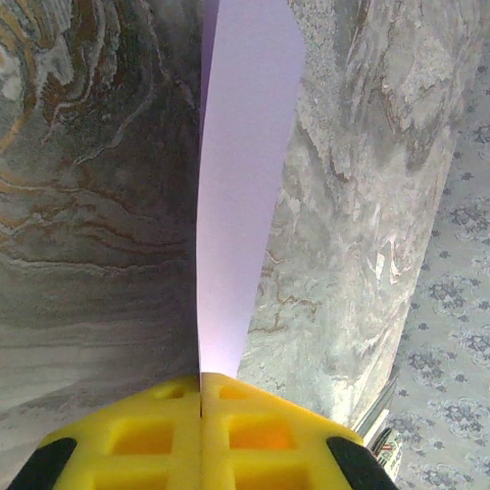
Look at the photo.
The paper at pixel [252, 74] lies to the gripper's right.
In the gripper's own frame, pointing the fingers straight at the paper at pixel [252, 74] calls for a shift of 0.018 meters right and 0.066 meters up.
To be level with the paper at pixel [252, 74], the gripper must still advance 0.077 meters.
